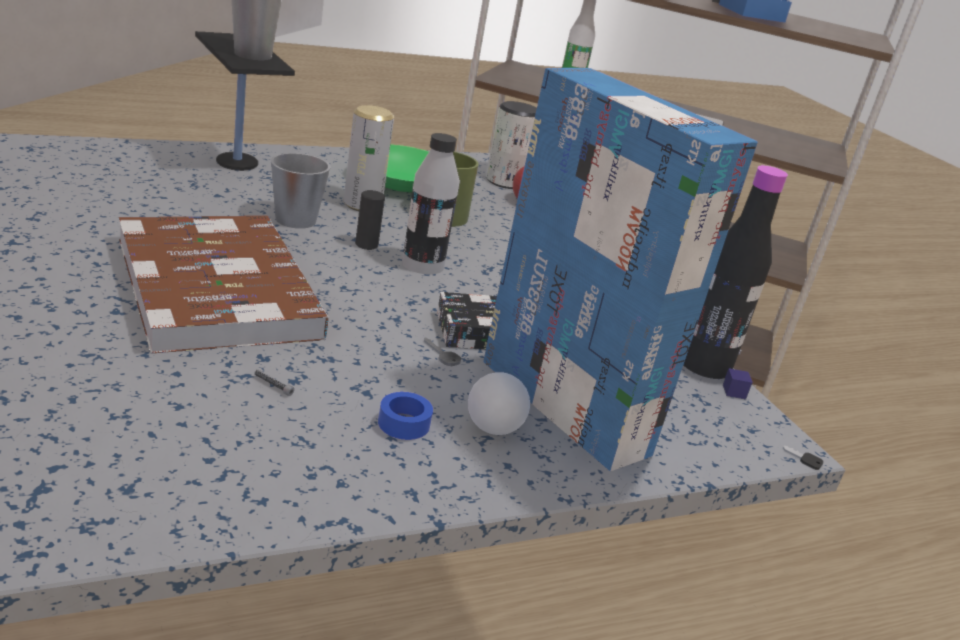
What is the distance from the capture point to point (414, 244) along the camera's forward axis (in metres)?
1.080

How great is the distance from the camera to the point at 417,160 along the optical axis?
1.395m

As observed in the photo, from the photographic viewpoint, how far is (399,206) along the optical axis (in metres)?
1.268

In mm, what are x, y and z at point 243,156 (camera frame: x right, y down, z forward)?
(-341, -236, 1307)

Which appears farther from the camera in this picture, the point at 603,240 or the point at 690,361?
the point at 690,361

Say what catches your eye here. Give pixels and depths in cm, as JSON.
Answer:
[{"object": "book", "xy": [217, 283], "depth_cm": 92.6}]

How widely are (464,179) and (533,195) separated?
0.389m

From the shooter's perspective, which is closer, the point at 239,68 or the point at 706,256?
the point at 706,256

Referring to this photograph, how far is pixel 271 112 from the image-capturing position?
4.109 m

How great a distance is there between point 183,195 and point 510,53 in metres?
1.322

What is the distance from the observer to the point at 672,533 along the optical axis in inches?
79.30

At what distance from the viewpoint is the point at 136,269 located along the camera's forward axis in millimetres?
922

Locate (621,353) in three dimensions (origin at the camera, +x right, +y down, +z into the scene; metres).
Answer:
(0.121, 0.029, 0.775)

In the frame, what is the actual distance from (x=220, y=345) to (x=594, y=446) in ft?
1.211

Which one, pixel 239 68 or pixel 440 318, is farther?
pixel 239 68

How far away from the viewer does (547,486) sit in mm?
776

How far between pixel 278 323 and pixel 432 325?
17.6cm

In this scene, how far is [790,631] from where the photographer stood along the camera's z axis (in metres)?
1.813
